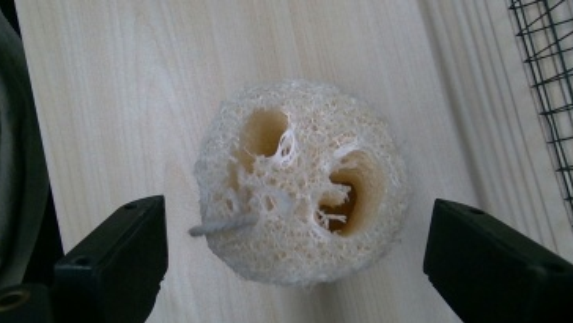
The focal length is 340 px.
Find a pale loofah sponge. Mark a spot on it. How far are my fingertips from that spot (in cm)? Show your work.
Where the fingertips would meet: pixel (289, 215), depth ≈ 11.2 cm
Pale loofah sponge: pixel (301, 174), depth ≈ 9.2 cm
Ahead = object depth − fingertip depth = 9.2 − 11.2 = -2.0 cm
Right of the fingertips ≈ 0.2 cm
Down from the fingertips ≈ -1.2 cm
Total distance = √(ahead² + right² + down²) = √((-2.0)² + 0.2² + (-1.2)²) = 2.3 cm
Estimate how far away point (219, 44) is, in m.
0.178
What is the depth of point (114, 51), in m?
0.185
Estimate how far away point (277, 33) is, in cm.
17.5
